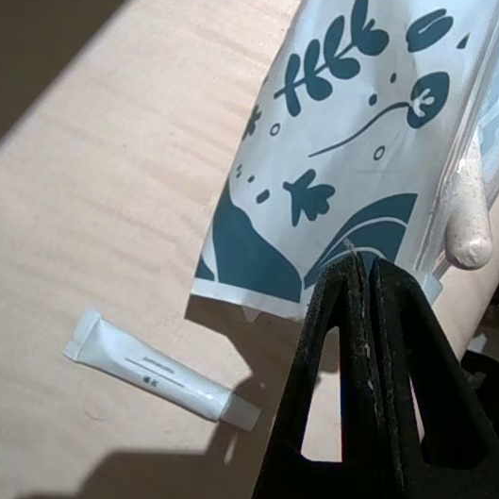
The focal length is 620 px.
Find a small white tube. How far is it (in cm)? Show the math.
Position in the image: (160, 378)
Endpoints: (74, 330), (250, 429)
Span in the image = √((250 - 74)² + (429 - 330)²) = 202 px
Actual span ≈ 7.3 cm
Distance = focal length · actual span / span in the image = 620 · 7.3 / 202 = 22.4 cm
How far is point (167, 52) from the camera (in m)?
0.260
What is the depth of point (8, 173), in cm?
23.1
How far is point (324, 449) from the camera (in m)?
0.236
